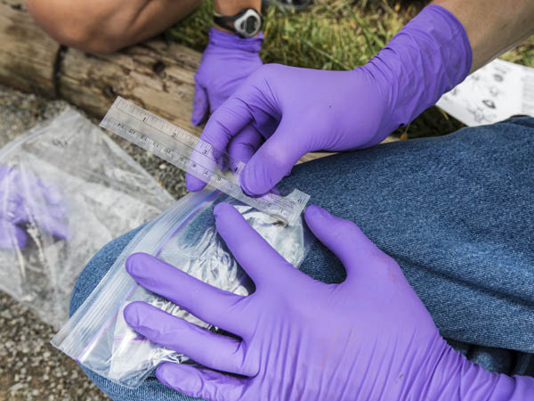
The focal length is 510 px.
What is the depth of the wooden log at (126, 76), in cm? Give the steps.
Opposite edges: (60, 68), (193, 90)
Actual size ≈ 14.6 cm
Size in pixels = √((193 − 60)² + (90 − 68)²) = 135 px
Depth = focal length × actual size / size in pixels = 510 × 14.6 / 135 = 55.2 cm
